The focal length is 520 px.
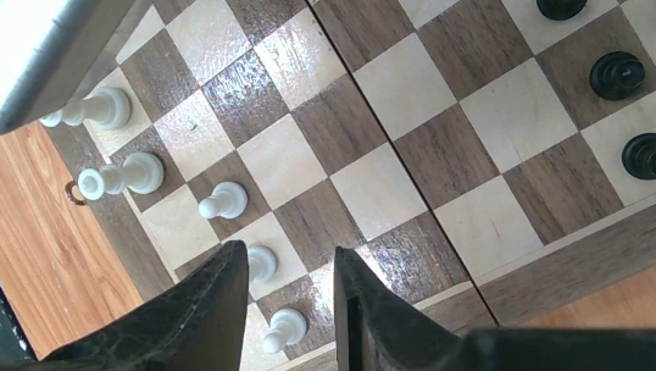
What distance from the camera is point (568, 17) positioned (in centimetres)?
17.7

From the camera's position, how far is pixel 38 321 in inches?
12.04

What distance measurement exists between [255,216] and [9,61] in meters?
0.168

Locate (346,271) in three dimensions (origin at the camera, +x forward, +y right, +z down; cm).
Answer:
(11.9, 0.4, 2.0)

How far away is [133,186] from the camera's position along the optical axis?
8.92 inches

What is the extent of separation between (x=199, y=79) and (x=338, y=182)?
7.5 cm

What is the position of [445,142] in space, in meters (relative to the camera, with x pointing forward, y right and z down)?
(0.198, 0.044, -0.016)

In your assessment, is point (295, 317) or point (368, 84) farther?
point (295, 317)

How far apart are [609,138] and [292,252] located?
127 millimetres

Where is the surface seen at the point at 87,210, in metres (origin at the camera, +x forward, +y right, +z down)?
(0.283, -0.133, 0.014)

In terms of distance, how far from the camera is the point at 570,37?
181mm

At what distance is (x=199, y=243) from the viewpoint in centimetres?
23.6

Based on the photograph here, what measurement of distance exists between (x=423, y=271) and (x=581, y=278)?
5.6cm

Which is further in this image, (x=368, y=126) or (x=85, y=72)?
(x=368, y=126)

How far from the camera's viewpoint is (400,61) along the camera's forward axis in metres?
0.198

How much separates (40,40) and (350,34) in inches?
6.06

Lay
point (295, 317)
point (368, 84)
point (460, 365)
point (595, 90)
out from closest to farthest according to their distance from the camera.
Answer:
point (460, 365)
point (595, 90)
point (368, 84)
point (295, 317)

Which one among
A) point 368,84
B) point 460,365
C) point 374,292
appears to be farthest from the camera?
point 368,84

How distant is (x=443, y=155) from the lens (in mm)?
199

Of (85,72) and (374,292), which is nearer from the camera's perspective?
(85,72)

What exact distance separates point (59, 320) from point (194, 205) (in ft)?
0.455

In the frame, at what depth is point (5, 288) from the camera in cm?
30.9

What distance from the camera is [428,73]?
19.6 cm
